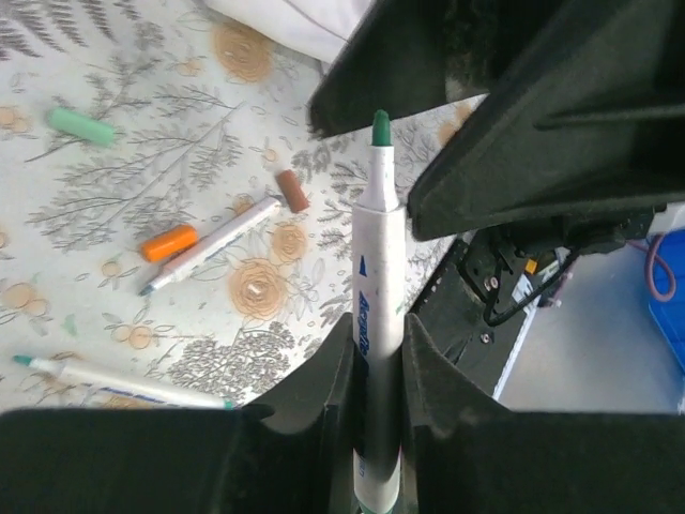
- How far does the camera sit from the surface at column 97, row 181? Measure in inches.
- About 10.9 inches.
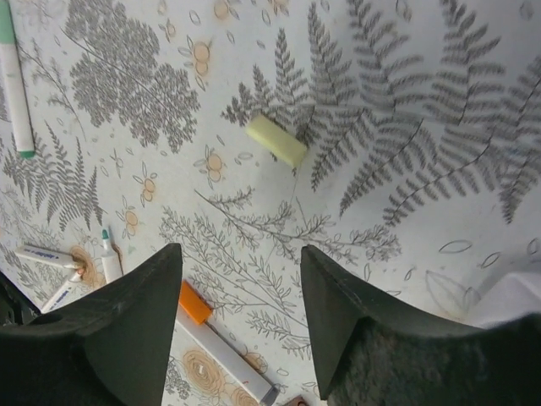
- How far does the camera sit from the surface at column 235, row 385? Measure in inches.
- About 10.1 inches.
